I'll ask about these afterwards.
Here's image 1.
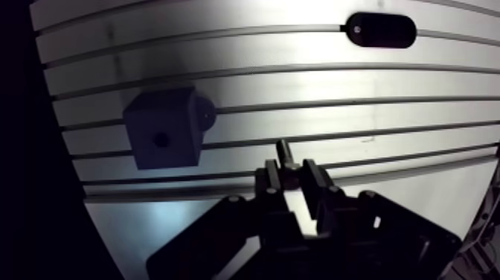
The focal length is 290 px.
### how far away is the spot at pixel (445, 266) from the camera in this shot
Approximately 8.8 centimeters

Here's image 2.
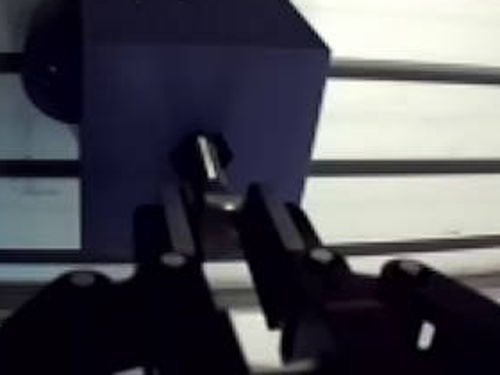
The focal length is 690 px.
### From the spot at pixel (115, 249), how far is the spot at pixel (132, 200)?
Approximately 2.0 centimeters

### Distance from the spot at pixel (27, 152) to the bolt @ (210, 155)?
Approximately 11.3 centimeters

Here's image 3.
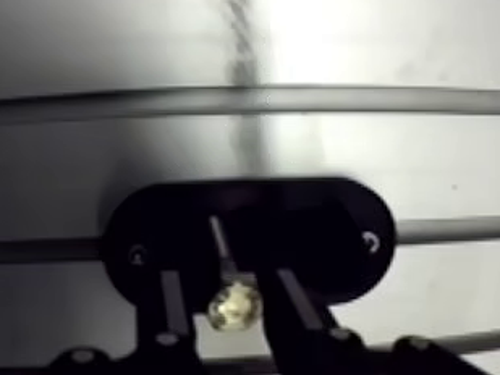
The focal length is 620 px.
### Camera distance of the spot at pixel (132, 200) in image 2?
Approximately 21.9 centimeters

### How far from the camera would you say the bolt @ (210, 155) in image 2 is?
Approximately 20.3 centimeters

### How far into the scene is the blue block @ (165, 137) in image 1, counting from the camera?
Approximately 30.8 centimeters

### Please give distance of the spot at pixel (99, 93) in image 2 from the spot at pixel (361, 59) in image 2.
Approximately 14.1 centimeters

